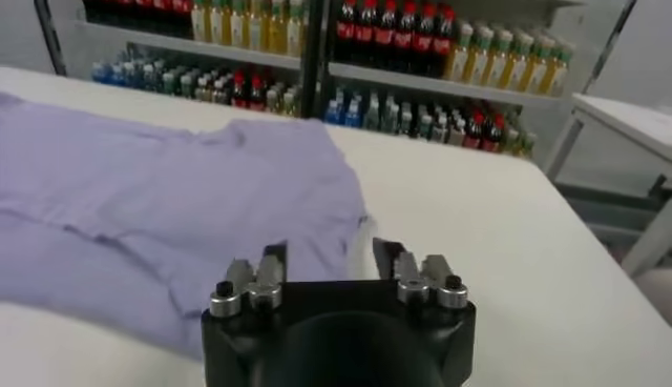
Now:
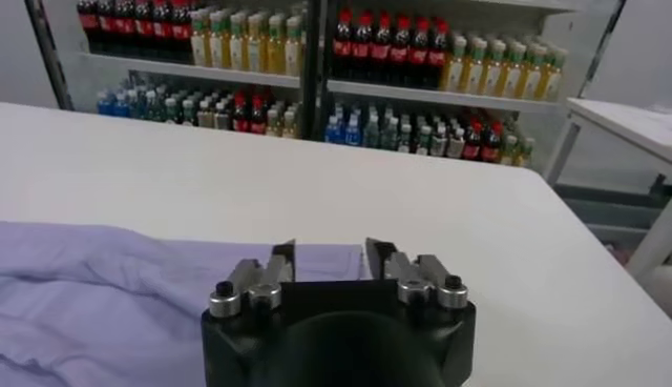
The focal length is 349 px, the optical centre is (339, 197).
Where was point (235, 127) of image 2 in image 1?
[234, 106]
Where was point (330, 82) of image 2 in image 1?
[331, 65]
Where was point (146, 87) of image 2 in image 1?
[144, 61]
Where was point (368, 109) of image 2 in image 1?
[369, 96]
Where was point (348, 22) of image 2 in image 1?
[352, 4]
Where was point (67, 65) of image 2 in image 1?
[63, 33]
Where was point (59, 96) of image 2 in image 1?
[56, 66]
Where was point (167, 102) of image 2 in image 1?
[165, 77]
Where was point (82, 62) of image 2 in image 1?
[78, 31]
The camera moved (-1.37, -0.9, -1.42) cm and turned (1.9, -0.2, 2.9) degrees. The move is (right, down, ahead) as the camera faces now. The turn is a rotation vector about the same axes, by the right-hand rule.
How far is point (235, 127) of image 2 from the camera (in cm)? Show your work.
In image 1: (234, 106)
Lens distortion: small
With the camera's turn undone = (234, 106) rotated by (-1.9, 0.2, -2.9) degrees = (232, 124)
Parallax in x = 232 - 235 = -3 px, too small to triangulate
Estimated depth ≈ 145.7 cm
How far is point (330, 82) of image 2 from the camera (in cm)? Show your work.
In image 1: (331, 65)
Lens distortion: small
With the camera's turn undone = (331, 65) rotated by (-1.9, 0.2, -2.9) degrees = (326, 79)
Parallax in x = 326 - 330 = -4 px, too small to triangulate
Estimated depth ≈ 130.8 cm
